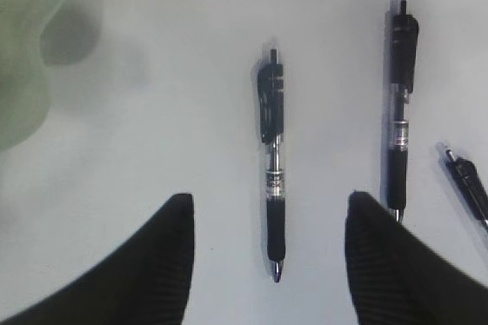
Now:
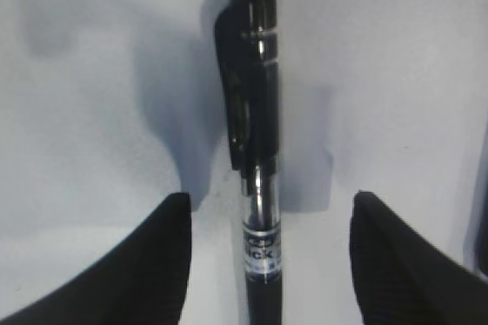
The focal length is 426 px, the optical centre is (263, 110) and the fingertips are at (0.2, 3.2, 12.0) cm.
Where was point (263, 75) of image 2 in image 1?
[277, 95]
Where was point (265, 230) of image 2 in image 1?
[277, 171]
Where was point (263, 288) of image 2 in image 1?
[275, 205]
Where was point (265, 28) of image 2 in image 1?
[278, 76]
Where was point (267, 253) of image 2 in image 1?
[277, 184]
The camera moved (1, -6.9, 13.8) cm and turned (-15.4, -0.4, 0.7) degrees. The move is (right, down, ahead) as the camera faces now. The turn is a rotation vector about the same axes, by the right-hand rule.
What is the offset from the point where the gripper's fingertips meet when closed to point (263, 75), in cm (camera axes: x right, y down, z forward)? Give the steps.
In image 1: (277, 95)
Lens distortion: small
With the camera's turn undone = (277, 95) rotated by (15.4, 0.4, -0.7) degrees = (280, -24)
Shift in y = -24 - 75 = -99 px
Pixels from centre = -24 - 110 = -134 px
Depth = (focal length × move down - pixels from centre × move ahead) / shift = (426 × (-6.9) - (-134) × 13.8) / (-99) = (-2939.4 - (-1849.2)) / (-99) = -1090.2 / (-99) = 11.0 cm
Right of the camera = (x - centre x) × depth / focal length = (263 - 263) × 11.0 / 426 = 0.0 cm
Down from the camera = (y - centre y) × depth / focal length = (75 - 110) × 11.0 / 426 = -0.9 cm
From the fingertips = (right, down, depth) - fingertips = (0.0, -0.9, 11.0) - (0.2, 3.2, 12.0) = (-0.2, -4.1, -1.0) cm
If I closed now, would that point be between the fingertips? no
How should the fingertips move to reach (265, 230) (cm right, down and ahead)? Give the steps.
In image 1: (277, 171)
Lens distortion: small
With the camera's turn undone = (277, 171) rotated by (15.4, 0.4, -0.7) degrees = (280, 56)
Shift in y = 56 - 230 = -174 px
Pixels from centre = 56 - 110 = -54 px
Depth = (focal length × move down - pixels from centre × move ahead) / shift = (426 × (-6.9) - (-54) × 13.8) / (-174) = (-2939.4 - (-745.2)) / (-174) = -2194.2 / (-174) = 12.6 cm
Right of the camera = (x - centre x) × depth / focal length = (265 - 263) × 12.6 / 426 = 0.1 cm
Down from the camera = (y - centre y) × depth / focal length = (230 - 110) × 12.6 / 426 = 3.5 cm
From the fingertips = (right, down, depth) - fingertips = (0.1, 3.5, 12.6) - (0.2, 3.2, 12.0) = (-0.1, 0.3, 0.6) cm
If I closed now, would that point be between the fingertips? yes
